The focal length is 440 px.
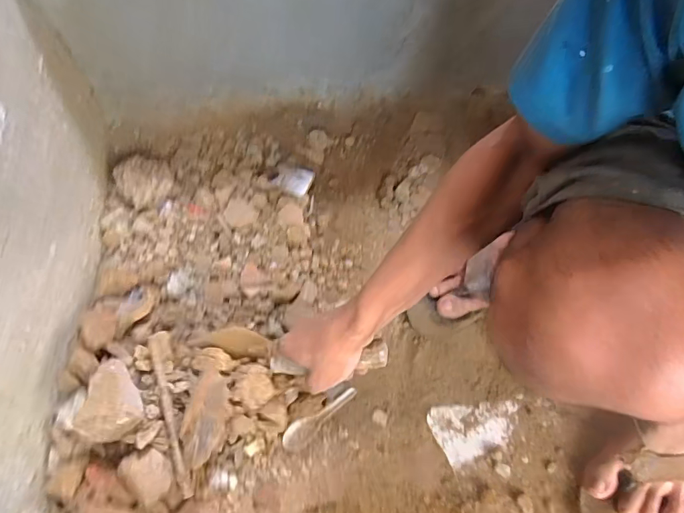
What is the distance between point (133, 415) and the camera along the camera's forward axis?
1.545ft

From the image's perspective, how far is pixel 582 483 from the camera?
1.812ft

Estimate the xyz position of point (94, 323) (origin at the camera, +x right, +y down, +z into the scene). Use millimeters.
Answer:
(-298, 81, 545)

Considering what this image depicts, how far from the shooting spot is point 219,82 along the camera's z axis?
687mm

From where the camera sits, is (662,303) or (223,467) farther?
(223,467)

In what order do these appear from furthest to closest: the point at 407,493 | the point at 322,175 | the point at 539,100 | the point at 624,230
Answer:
the point at 322,175
the point at 407,493
the point at 539,100
the point at 624,230

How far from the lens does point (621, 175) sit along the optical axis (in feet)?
0.948

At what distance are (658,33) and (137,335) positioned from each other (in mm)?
576

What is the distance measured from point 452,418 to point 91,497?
44.1 cm

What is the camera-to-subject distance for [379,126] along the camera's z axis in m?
0.760

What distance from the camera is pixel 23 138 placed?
0.495 m

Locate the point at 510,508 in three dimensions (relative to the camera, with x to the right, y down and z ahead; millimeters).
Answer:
(212, 317, 549)

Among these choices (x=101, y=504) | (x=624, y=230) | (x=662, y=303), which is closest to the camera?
(x=662, y=303)

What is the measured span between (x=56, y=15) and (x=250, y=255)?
38.4 cm

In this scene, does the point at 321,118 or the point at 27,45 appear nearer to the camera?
the point at 27,45

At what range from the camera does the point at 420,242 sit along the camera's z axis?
0.441m

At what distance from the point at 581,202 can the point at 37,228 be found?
0.558m

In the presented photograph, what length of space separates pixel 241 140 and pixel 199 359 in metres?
0.360

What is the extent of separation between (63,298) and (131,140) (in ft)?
0.957

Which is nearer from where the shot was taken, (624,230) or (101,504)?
(624,230)

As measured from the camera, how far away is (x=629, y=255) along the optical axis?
227 mm

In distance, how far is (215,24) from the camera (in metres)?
0.608

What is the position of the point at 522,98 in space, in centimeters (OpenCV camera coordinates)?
(13.8, -12.1, 33.2)
